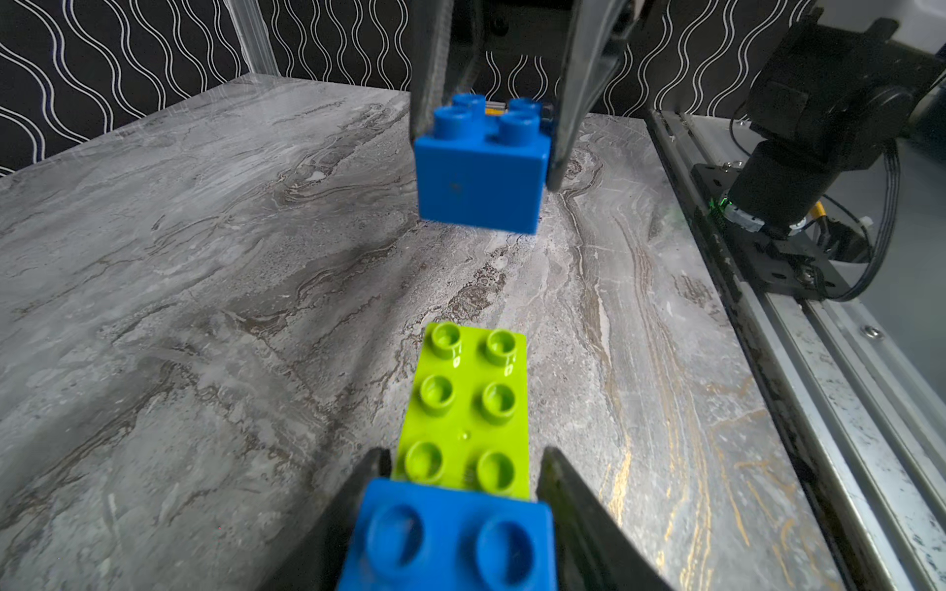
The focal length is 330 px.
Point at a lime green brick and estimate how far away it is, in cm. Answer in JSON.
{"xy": [466, 403], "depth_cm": 8.7}
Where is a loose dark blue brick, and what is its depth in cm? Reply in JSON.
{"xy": [479, 189], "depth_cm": 9.1}
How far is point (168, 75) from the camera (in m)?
0.51
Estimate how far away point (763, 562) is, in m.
0.15
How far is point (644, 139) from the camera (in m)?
0.48
